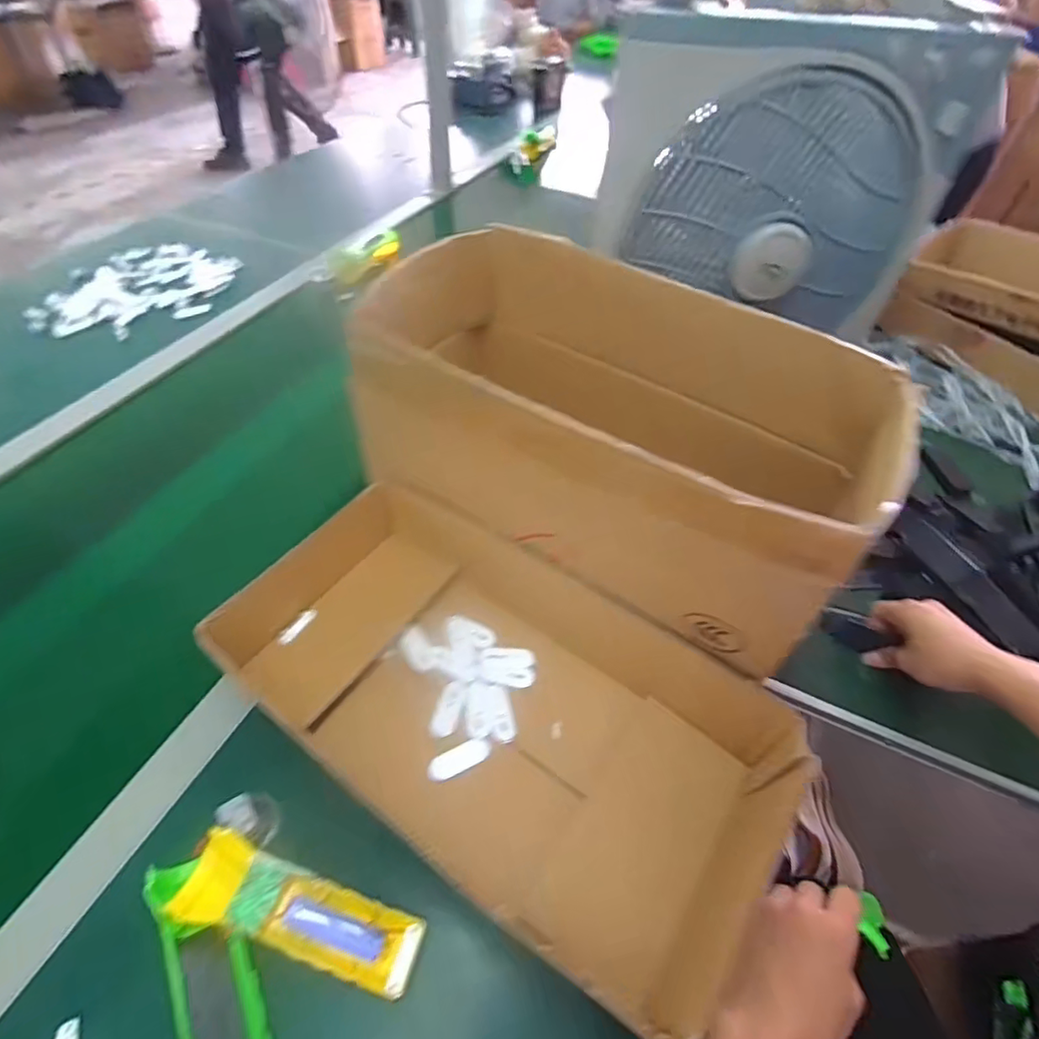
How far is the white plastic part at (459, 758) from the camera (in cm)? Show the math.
Opposite edges: (427, 775), (490, 744)
Actual size ≈ 5.7 cm
Apparent size = √((490 - 427)² + (775 - 744)²) = 70 px
Focal length ≈ 570 px
Distance = focal length · actual size / apparent size = 570 · 5.7 / 70 = 46.4 cm
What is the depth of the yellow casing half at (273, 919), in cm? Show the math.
Opposite edges: (148, 874), (414, 963)
Actual size ≈ 18.6 cm
Apparent size = √((414 - 148)² + (963 - 874)²) = 280 px
Distance = focal length · actual size / apparent size = 570 · 18.6 / 280 = 37.9 cm
